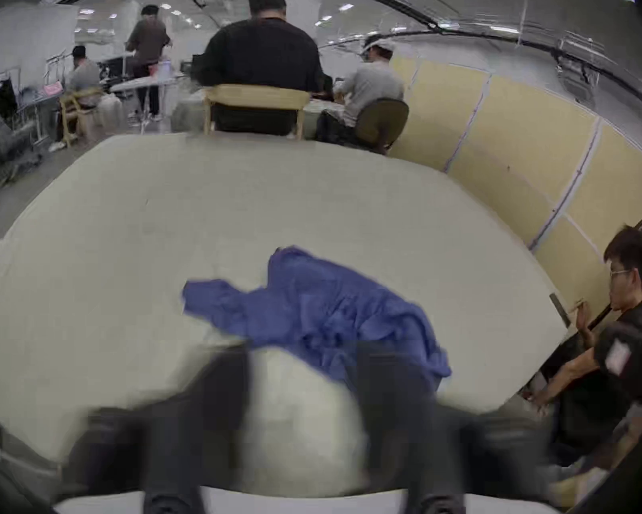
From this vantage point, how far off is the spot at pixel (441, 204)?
851 mm

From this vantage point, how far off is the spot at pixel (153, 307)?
280 mm

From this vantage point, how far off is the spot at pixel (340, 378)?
289 mm

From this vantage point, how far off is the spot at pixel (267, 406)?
240 mm

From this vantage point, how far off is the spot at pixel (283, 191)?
596 mm

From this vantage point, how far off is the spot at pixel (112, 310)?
248 mm

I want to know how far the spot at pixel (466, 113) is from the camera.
1412 mm

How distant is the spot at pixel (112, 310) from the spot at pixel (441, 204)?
1067 mm

